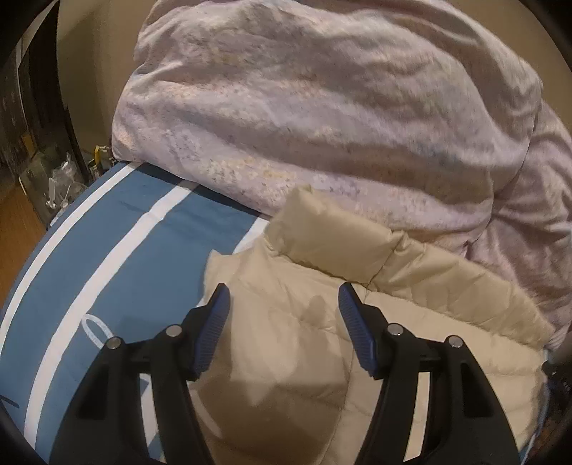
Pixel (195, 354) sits 2.6 inches from the camera.
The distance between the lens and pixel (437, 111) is 5.9 inches.
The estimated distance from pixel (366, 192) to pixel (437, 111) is 4.7 inches.
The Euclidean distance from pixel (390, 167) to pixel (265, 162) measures 5.4 inches.
